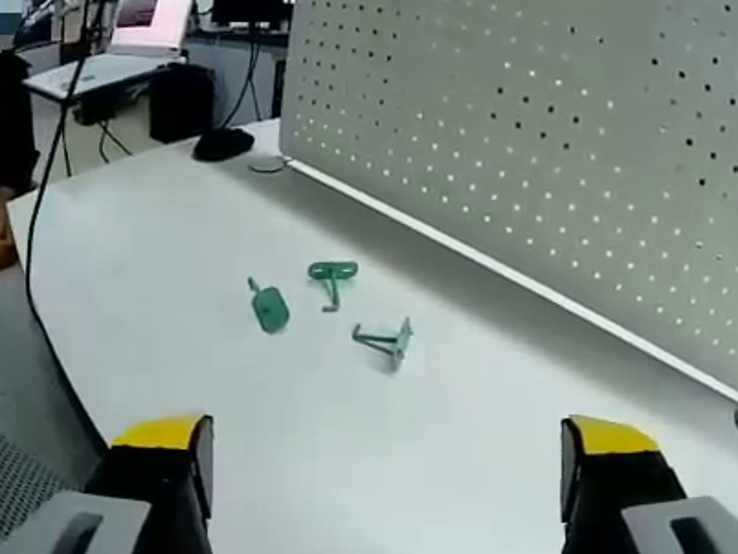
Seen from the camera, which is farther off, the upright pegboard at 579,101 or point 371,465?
The upright pegboard at 579,101 sits farther back.
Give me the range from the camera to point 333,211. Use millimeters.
445mm from the camera.
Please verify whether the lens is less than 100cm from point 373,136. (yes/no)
Yes
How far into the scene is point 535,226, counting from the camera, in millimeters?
The camera is 353mm from point 535,226.
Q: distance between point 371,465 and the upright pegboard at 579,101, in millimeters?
Just about 323mm.
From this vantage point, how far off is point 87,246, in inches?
I'd estimate 12.6in.
